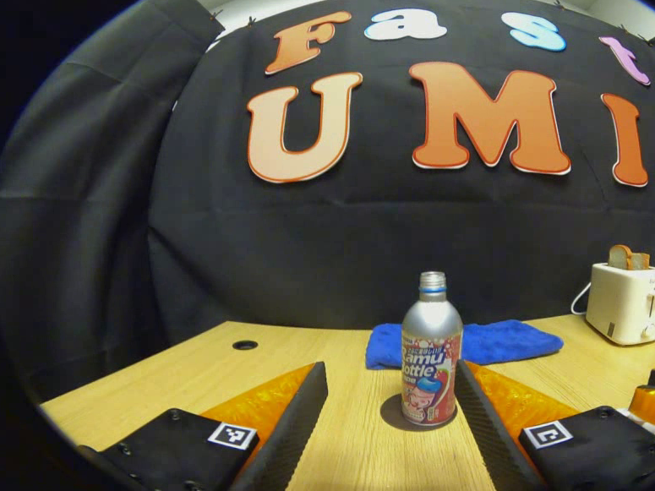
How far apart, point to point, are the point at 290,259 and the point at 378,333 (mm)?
About 249 mm
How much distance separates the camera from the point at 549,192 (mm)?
About 430 mm
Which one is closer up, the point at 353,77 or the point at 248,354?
The point at 248,354
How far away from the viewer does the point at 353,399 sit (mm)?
About 285 mm
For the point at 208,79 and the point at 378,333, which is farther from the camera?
The point at 208,79
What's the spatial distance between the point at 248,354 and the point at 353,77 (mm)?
About 686 mm
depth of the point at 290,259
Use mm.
About 565 mm
